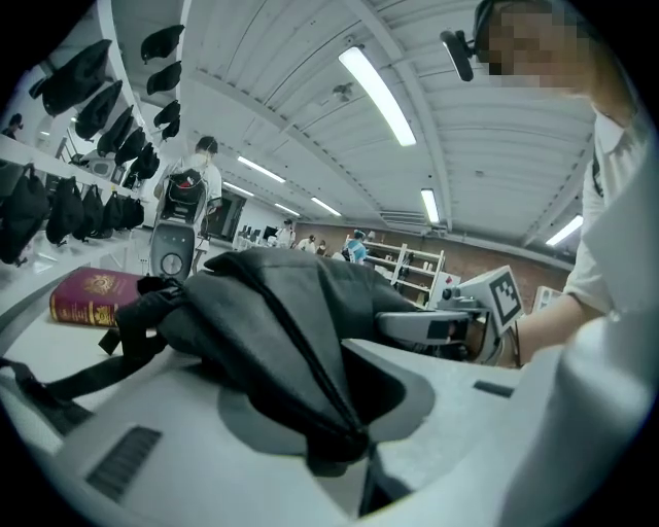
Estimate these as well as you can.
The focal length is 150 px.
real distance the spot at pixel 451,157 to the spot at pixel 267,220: 5.1 meters.
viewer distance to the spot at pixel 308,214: 5.4 meters.
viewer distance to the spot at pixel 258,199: 4.8 meters.
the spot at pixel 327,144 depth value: 2.3 meters.
